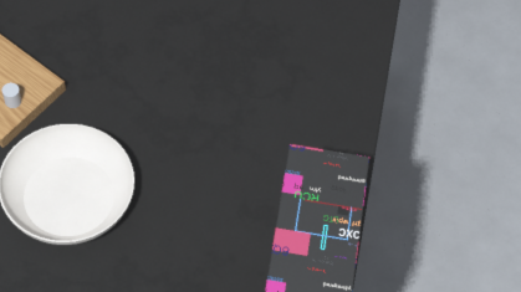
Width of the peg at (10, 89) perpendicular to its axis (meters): 0.016 m
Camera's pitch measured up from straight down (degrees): 31 deg
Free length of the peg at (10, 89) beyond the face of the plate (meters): 0.020 m
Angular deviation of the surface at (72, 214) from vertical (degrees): 90 deg
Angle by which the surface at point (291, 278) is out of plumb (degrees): 90 deg
